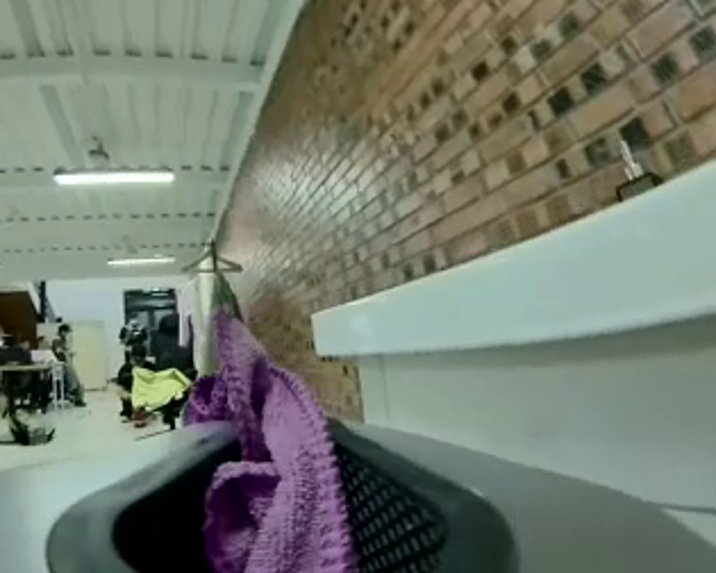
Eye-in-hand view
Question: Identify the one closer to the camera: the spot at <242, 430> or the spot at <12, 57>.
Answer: spot at <242, 430>

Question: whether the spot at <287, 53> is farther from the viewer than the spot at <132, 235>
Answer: nope

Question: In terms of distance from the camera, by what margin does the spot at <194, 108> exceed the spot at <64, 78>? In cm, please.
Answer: 95

